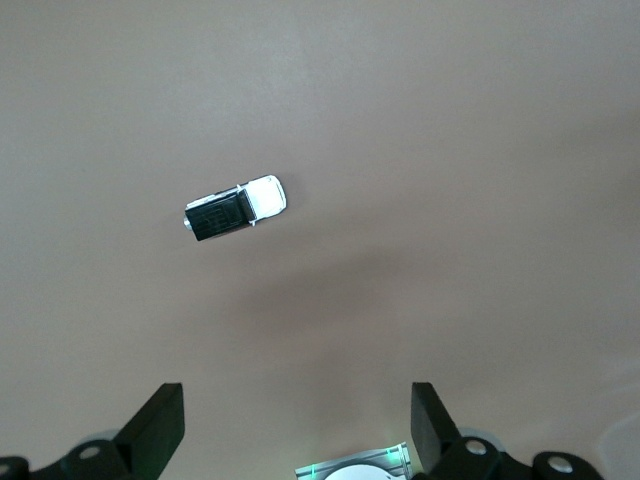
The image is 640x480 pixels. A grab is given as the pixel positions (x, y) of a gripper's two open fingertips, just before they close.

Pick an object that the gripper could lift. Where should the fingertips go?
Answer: [[229, 178], [248, 229]]

